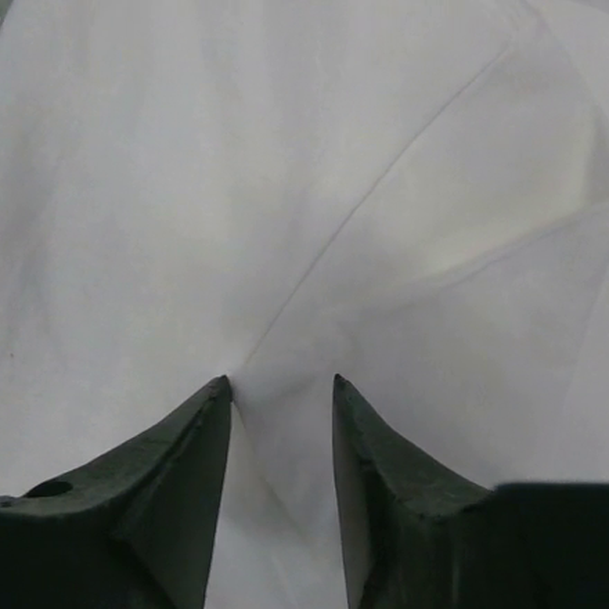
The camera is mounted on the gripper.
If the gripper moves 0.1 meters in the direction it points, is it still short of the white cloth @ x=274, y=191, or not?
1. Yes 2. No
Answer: 2.
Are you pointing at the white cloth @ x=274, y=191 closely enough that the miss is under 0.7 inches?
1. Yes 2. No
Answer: 2.
